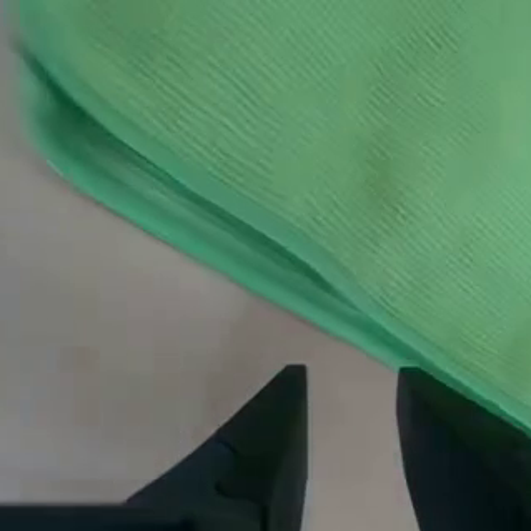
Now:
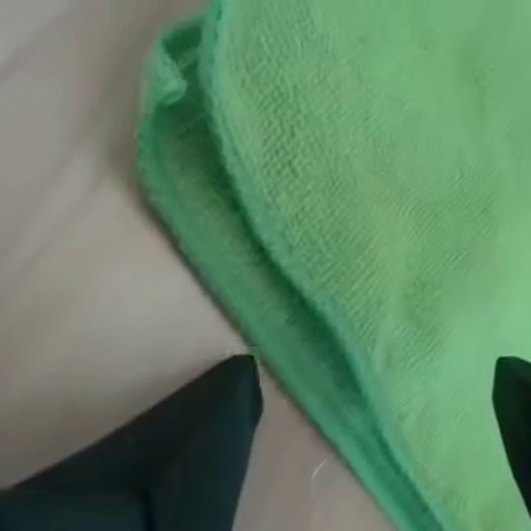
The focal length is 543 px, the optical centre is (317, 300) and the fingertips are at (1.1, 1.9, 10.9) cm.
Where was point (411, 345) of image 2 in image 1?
[377, 219]
